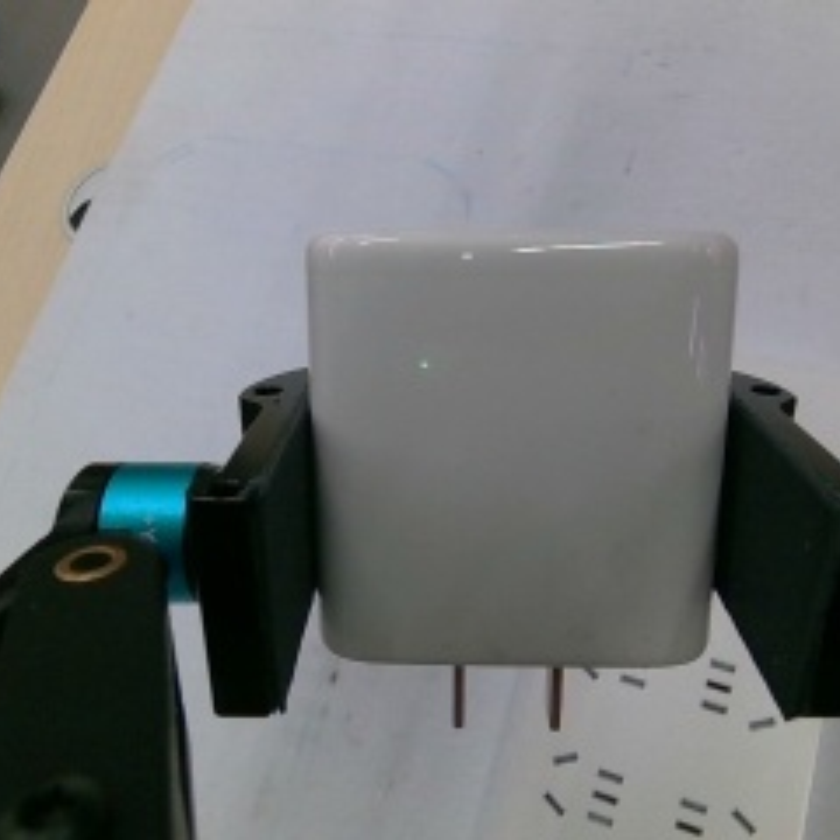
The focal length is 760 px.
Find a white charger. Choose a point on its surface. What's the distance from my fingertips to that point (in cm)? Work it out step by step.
Where the fingertips would meet: at (509, 433), depth ~ 11.2 cm
White charger: at (519, 351), depth ~ 7.3 cm
Forward = object depth - fingertip depth = 7.3 - 11.2 = -3.9 cm
Right of the fingertips ~ -0.2 cm
Down from the fingertips ~ -0.9 cm
Straight-line distance = sqrt(forward**2 + right**2 + down**2) = sqrt((-3.9)**2 + (-0.2)**2 + (-0.9)**2) = 4.0 cm
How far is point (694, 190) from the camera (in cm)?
32.1
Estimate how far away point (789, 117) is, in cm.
32.2
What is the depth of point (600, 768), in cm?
23.5
